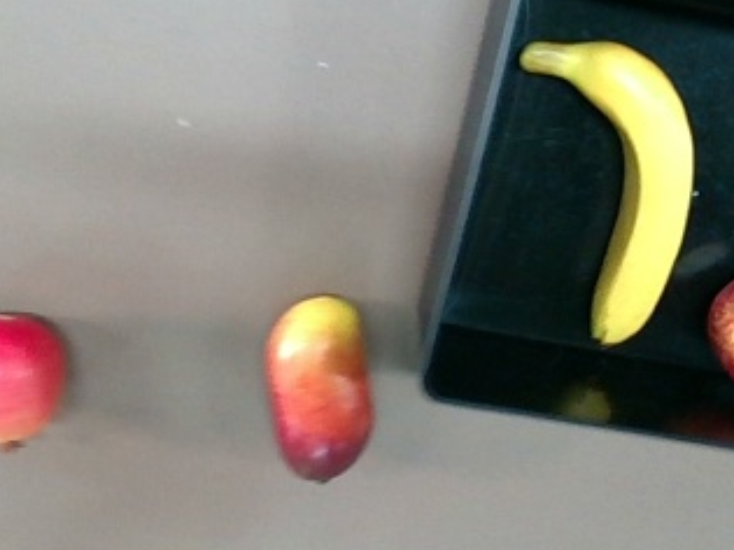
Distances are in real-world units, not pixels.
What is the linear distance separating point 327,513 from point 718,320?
288mm

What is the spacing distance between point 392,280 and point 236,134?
0.440 ft

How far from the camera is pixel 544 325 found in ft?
1.950

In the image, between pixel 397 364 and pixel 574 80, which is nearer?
pixel 574 80

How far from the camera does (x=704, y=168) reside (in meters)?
0.567

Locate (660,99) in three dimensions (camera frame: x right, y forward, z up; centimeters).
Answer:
(16.1, 50.8, 9.7)

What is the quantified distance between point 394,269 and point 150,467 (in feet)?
0.709

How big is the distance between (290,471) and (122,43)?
30.0cm

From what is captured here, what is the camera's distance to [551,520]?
2.109 ft

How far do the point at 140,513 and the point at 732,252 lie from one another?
1.414ft

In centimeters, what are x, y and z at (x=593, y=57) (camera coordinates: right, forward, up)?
(12.4, 50.7, 12.0)

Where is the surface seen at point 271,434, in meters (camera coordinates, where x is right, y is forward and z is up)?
(-0.065, 0.605, -0.108)

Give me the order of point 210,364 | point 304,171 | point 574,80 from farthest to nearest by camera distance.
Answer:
point 210,364 → point 304,171 → point 574,80

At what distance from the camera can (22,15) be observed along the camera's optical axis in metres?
0.507

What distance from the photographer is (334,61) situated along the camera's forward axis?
0.529 metres

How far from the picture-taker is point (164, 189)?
546 millimetres

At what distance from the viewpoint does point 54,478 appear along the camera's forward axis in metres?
0.606

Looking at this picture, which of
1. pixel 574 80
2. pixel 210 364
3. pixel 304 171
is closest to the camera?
pixel 574 80

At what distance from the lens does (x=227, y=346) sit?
0.582 m

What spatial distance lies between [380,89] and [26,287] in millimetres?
253

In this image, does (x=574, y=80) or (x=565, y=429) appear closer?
(x=574, y=80)

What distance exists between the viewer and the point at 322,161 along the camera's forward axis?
0.548 metres

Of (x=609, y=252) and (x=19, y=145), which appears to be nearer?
(x=19, y=145)
